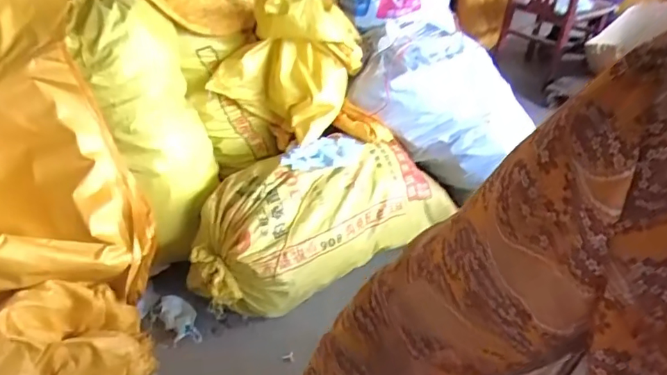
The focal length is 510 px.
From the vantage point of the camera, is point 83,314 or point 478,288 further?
point 83,314

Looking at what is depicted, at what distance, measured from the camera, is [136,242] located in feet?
3.832

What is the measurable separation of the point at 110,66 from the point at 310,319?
0.805 m

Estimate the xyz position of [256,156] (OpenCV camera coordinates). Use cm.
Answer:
(-25.3, -10.2, 166.3)

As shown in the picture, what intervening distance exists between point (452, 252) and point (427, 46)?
142.8 cm

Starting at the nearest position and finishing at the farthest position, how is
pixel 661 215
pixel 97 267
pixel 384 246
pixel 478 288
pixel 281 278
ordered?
pixel 661 215 → pixel 478 288 → pixel 97 267 → pixel 281 278 → pixel 384 246

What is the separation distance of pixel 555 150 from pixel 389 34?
58.00 inches

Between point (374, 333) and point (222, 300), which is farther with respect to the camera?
point (222, 300)

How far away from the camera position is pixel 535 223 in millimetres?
252

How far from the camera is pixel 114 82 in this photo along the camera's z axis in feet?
3.902

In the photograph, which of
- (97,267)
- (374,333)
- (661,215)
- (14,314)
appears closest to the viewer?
(661,215)

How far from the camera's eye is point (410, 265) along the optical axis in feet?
1.204

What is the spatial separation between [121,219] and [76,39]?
41.7 cm

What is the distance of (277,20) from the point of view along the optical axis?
133.8 centimetres

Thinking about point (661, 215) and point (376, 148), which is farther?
point (376, 148)

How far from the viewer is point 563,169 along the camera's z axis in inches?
9.33

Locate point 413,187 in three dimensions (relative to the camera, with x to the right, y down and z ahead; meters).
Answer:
(0.242, 0.001, 1.536)

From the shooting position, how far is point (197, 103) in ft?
4.777

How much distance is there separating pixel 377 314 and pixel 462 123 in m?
1.392

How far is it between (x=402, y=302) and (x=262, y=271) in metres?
0.874

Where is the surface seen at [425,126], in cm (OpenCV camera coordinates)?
(29.9, -19.7, 164.0)

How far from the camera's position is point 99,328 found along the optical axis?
1171 mm

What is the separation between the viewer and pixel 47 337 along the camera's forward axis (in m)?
1.077
